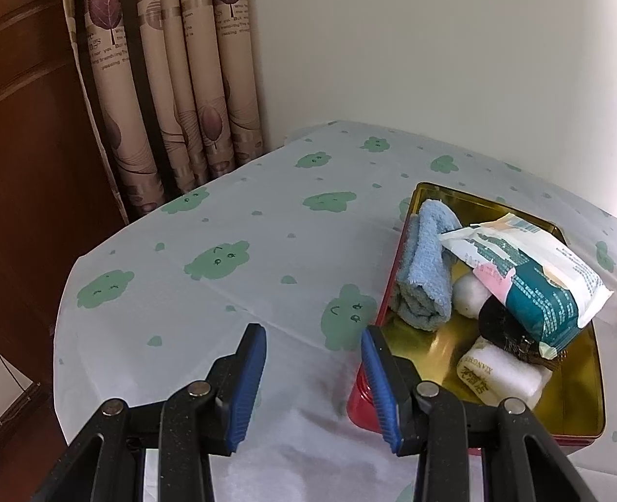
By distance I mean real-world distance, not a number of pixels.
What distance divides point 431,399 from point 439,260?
153mm

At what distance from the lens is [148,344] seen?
201mm

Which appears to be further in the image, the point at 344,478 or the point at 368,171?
the point at 368,171

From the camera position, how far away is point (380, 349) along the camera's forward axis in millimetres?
96

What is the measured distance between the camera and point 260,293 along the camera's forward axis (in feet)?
0.801

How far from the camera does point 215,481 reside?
130 mm

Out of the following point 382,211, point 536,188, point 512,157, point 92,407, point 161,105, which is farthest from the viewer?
point 161,105

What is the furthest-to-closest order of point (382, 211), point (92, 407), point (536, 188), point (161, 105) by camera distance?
point (161, 105) → point (536, 188) → point (382, 211) → point (92, 407)

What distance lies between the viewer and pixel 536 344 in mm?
145

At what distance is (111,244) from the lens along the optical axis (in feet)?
0.964

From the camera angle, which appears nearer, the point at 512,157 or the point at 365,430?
the point at 365,430

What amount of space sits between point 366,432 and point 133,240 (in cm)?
29.9

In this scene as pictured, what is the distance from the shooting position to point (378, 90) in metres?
0.524

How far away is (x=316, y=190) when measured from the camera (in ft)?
1.236

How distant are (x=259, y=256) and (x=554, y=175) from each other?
1.696 feet

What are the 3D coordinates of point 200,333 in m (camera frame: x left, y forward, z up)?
(0.083, 0.212, -0.063)

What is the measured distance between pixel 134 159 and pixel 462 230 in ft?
2.022

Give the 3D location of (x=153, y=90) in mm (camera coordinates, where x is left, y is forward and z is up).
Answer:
(330, 505, 338)

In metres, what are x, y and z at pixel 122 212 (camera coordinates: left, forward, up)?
(0.413, 0.568, 0.086)

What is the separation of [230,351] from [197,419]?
143mm

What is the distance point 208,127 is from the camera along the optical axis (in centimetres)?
65.6

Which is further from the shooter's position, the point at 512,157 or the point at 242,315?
the point at 512,157

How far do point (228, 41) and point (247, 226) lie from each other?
544 mm
